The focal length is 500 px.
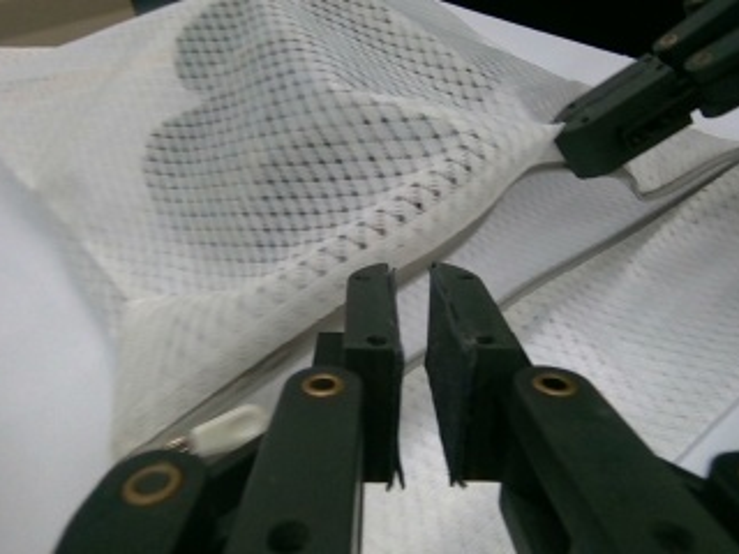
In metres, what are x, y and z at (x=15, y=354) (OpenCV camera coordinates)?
(-0.157, 0.034, 0.216)

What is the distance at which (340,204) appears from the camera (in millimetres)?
184

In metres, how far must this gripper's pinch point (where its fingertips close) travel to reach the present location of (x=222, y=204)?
0.133

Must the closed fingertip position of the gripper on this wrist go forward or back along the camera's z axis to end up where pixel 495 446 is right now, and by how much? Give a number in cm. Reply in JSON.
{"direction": "back", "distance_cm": 4.0}

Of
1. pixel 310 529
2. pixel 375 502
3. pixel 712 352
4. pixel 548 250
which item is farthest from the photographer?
pixel 548 250

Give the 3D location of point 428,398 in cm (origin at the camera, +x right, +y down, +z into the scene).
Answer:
(2.3, 4.7, 19.6)

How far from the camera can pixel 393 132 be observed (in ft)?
0.572

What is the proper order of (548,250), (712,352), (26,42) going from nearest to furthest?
(712,352) → (548,250) → (26,42)

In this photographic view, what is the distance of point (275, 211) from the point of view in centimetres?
19.9

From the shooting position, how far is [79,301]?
0.238 meters

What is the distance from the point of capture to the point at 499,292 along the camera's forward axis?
23.4cm

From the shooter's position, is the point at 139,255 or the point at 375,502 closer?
the point at 375,502

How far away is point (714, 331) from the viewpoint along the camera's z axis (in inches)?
8.64

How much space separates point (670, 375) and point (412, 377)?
0.339 feet

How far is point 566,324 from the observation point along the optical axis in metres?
0.221

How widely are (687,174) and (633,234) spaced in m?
0.056

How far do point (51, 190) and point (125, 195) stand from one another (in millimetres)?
49

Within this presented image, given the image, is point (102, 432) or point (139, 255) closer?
point (102, 432)

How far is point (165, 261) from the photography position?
9.13 inches

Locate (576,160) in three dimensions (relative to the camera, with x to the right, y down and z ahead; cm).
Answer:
(7.4, -4.2, 18.1)

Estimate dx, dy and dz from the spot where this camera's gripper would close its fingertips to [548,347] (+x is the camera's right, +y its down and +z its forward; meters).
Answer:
(0.068, 0.022, 0.098)

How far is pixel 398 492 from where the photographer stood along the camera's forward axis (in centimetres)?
17.1

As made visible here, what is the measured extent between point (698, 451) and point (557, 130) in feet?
0.406

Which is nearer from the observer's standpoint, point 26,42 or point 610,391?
point 610,391

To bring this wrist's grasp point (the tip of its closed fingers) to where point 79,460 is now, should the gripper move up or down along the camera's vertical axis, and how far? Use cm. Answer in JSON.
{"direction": "down", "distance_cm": 6.0}

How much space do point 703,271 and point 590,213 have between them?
0.199ft

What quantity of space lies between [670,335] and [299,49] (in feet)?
0.647
